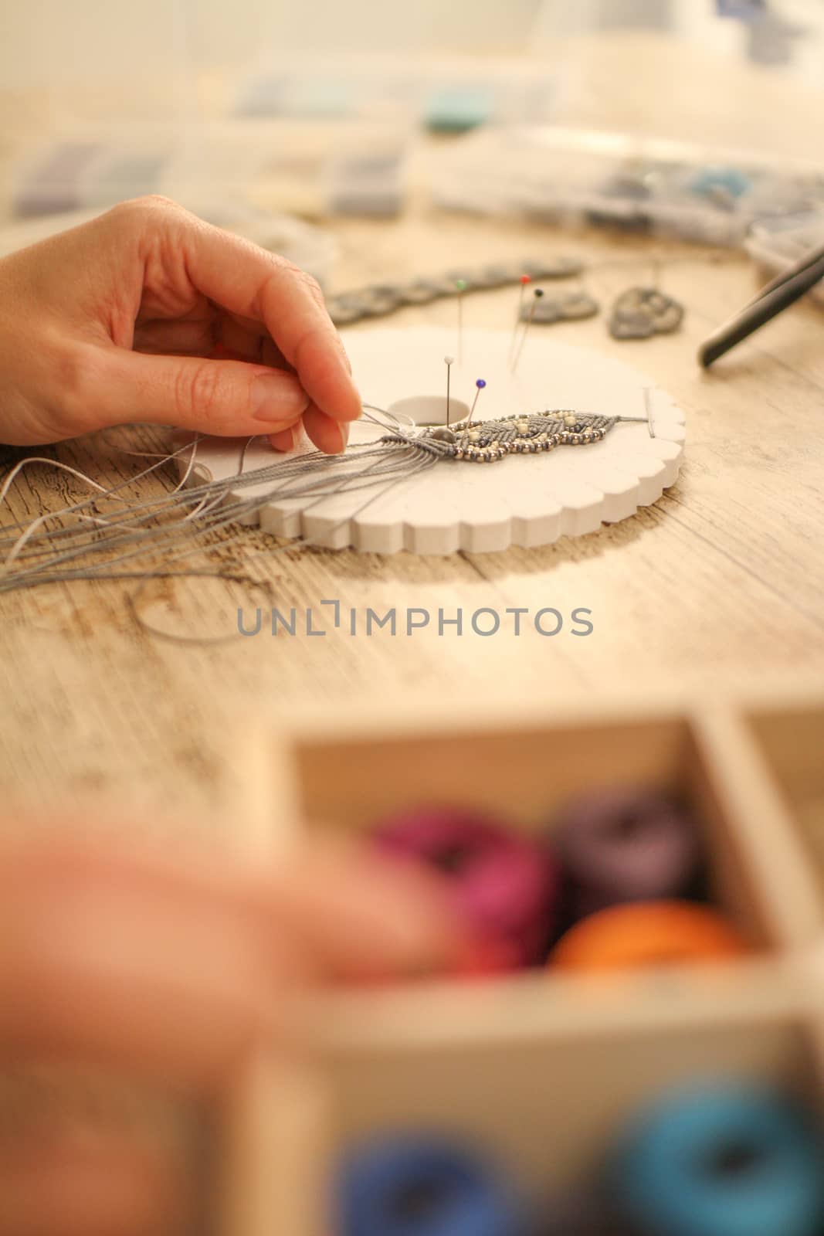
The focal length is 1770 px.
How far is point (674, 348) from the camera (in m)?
0.58
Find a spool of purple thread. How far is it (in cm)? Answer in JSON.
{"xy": [483, 877], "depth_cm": 31.4}
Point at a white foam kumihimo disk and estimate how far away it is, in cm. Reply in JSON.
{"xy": [486, 487], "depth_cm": 47.0}
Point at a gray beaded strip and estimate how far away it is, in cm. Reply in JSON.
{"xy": [442, 287], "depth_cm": 63.5}
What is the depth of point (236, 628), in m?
0.43
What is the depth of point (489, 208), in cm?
74.2
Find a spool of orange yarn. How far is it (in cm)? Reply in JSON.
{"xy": [648, 938], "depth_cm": 30.7}
